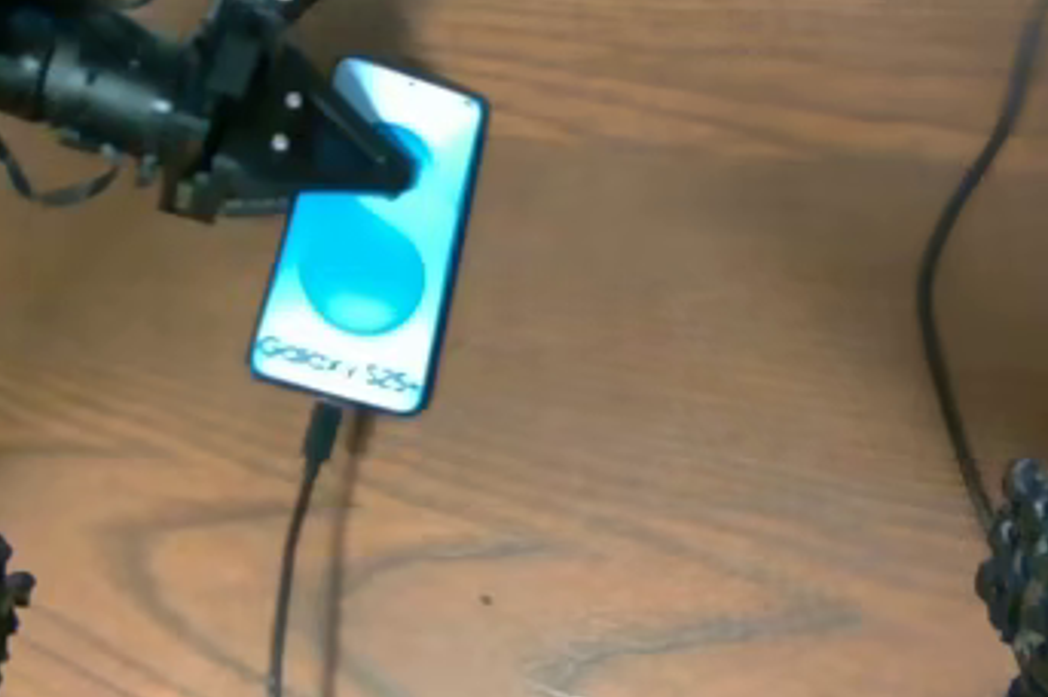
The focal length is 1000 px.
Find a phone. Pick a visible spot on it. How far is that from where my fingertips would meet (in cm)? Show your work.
Where the fingertips would meet: pixel (458, 585), depth ≈ 9.5 cm
Phone: pixel (371, 246), depth ≈ 43.9 cm
Forward = object depth - fingertip depth = 43.9 - 9.5 = 34.4 cm
Right of the fingertips ≈ -3.9 cm
Down from the fingertips ≈ -2.4 cm
Total distance = √(forward² + right² + down²) = √(34.4² + (-3.9)² + (-2.4)²) = 34.7 cm
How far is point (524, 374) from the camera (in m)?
0.412
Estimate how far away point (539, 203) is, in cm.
44.8
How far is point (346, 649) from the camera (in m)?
0.380
